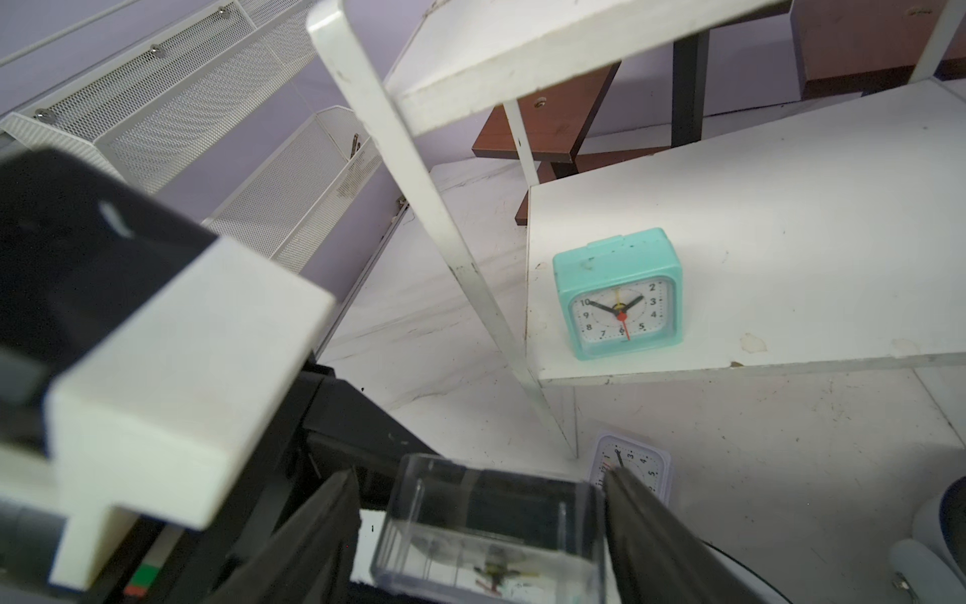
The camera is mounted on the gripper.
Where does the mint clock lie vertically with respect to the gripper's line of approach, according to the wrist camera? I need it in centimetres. Up: 2.0 cm
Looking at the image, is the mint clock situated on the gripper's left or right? Right
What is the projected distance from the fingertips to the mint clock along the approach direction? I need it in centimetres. ~9.1 cm
